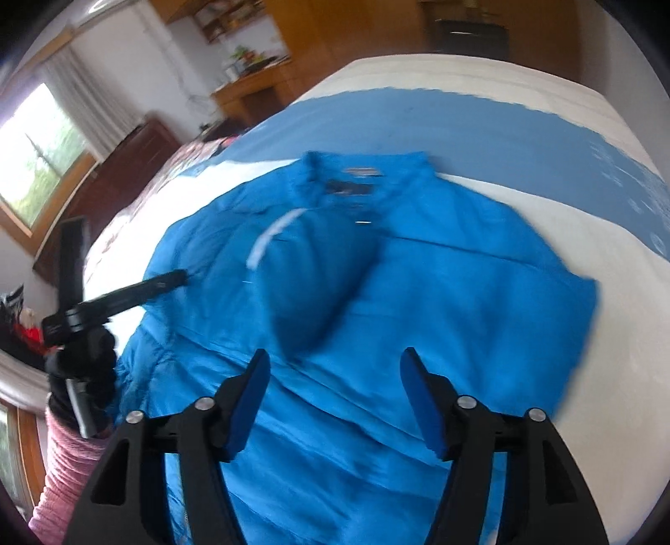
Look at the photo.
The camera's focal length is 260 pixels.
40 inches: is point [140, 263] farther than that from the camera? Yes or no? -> no
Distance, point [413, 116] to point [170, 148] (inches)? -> 91.2 inches
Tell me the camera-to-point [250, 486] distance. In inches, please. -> 5.5 inches
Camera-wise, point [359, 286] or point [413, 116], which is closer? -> point [359, 286]
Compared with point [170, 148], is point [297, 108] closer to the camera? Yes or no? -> yes
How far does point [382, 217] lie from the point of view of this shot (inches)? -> 9.3 inches
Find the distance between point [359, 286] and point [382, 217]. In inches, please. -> 3.1 inches
